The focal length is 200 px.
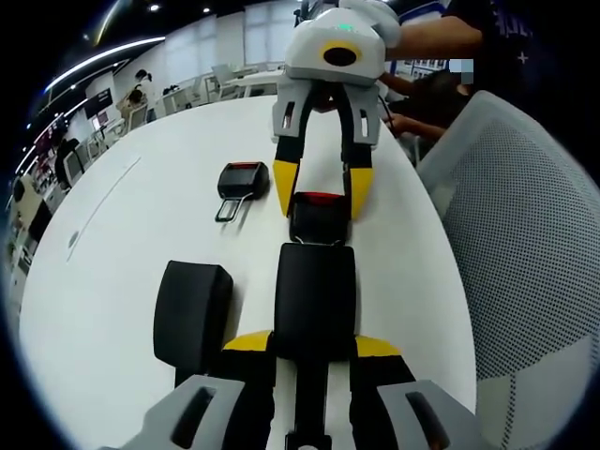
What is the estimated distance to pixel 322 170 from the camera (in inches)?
9.66

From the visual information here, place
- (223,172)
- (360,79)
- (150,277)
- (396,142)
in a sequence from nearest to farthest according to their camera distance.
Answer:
(360,79)
(150,277)
(223,172)
(396,142)

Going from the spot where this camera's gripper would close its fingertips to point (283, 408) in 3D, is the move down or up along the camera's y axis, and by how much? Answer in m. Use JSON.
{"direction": "down", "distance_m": 0.051}

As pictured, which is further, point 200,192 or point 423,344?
point 200,192

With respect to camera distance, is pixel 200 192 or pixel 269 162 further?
pixel 269 162

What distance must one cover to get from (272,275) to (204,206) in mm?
119

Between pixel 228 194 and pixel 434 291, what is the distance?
22.4cm

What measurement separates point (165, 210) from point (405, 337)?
284 mm

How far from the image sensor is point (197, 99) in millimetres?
2323

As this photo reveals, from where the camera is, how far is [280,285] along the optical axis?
120 millimetres

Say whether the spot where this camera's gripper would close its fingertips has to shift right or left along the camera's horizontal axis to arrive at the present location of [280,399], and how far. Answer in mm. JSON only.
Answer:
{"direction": "left", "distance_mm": 22}

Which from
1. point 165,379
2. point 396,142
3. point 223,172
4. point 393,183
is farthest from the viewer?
point 396,142

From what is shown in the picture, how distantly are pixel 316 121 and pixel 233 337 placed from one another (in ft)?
1.326

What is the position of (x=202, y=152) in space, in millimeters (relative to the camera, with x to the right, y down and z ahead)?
(-184, -151, 284)

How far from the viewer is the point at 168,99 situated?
2038mm

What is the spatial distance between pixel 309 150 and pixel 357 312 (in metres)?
0.238

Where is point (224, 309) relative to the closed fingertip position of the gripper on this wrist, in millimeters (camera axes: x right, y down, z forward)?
(-63, -10, 8)

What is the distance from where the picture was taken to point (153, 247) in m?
0.164

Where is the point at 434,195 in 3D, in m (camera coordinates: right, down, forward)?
(0.188, -0.067, 0.253)

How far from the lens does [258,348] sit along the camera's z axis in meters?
0.083

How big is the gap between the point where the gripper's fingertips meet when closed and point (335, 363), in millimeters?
28

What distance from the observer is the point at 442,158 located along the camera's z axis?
0.228m

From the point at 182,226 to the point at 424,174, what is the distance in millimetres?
339

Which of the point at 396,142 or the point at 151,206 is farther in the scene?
the point at 396,142

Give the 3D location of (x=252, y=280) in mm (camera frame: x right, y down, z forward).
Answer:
(-45, 32, 151)

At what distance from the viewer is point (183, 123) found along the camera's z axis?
42.3 cm

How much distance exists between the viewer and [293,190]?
0.577 feet
